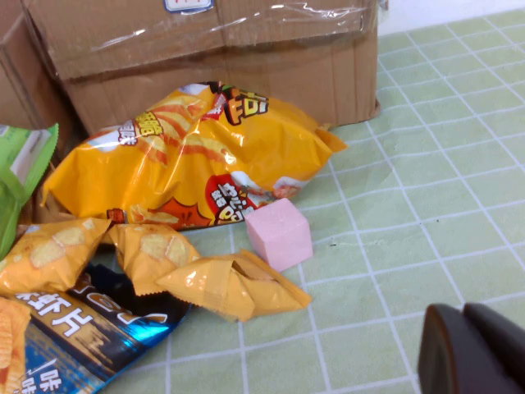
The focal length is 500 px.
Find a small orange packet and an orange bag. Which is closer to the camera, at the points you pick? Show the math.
Small orange packet: at (238, 286), depth ≈ 31.6 cm
Orange bag: at (217, 151), depth ≈ 37.0 cm
Compare the depths: 31.6 < 37.0
Answer: small orange packet
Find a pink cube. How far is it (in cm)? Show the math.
Pixel: (280, 234)
Edges: (267, 205), (294, 264)
Span in pixels = √((294 - 267)² + (264 - 205)²) = 65 px
True span ≈ 4.7 cm
Depth = focal length · true span / span in pixels = 500 · 4.7 / 65 = 36.2 cm
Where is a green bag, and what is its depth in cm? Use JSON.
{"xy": [26, 149], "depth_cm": 37.9}
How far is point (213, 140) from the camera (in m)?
0.368
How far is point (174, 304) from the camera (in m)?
0.328
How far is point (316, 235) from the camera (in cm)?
37.6
